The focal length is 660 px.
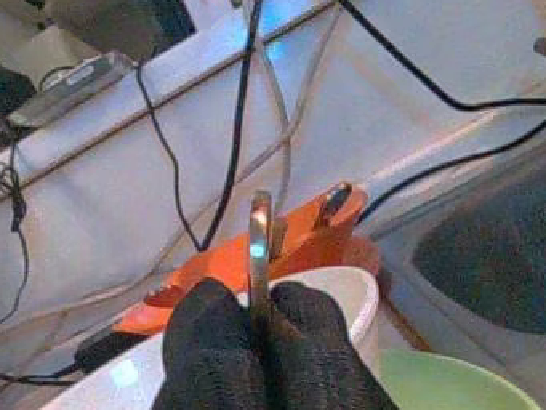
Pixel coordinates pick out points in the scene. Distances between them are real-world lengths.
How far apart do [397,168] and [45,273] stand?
1.192ft

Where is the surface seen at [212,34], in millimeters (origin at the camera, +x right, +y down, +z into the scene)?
(-57, -153, 604)

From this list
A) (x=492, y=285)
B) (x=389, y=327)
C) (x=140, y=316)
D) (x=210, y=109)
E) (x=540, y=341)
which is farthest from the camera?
(x=210, y=109)

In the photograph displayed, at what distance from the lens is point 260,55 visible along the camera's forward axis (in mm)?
596

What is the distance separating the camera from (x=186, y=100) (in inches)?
24.31

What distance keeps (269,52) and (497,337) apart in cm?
39.8

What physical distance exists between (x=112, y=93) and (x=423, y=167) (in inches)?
11.78

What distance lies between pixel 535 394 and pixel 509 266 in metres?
0.331

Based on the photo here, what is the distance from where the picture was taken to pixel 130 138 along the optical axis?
24.50 inches

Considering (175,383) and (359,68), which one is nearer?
(175,383)

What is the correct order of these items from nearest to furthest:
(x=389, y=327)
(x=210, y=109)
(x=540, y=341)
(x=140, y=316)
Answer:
(x=540, y=341) → (x=389, y=327) → (x=140, y=316) → (x=210, y=109)

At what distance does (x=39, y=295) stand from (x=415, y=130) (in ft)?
1.331

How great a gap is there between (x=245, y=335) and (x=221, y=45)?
1.794 feet

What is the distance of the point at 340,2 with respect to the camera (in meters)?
0.549

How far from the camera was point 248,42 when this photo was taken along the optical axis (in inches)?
22.32

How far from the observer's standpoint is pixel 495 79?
2.070ft

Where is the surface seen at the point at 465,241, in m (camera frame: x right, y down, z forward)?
(0.151, 0.030, 0.532)

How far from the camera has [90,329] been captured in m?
0.637

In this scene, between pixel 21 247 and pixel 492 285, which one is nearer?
pixel 492 285

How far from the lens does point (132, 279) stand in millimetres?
637

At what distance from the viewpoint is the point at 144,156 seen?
62.3 centimetres

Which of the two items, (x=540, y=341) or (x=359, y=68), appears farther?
(x=359, y=68)

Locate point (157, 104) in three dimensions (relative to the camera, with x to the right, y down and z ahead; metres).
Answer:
(-0.109, -0.093, 0.611)
